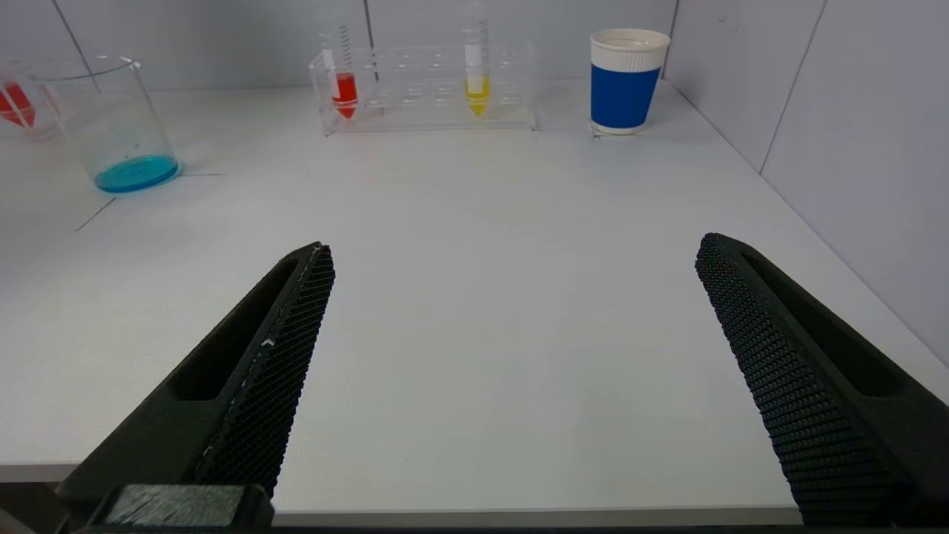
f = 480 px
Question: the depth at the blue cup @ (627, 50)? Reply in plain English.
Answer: The range from the camera to the blue cup @ (627, 50) is 453 mm.

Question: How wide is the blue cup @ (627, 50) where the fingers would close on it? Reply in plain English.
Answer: The estimated width of the blue cup @ (627, 50) is 65 mm.

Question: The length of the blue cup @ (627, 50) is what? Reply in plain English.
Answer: In the real world, the longest dimension of the blue cup @ (627, 50) is about 109 mm.

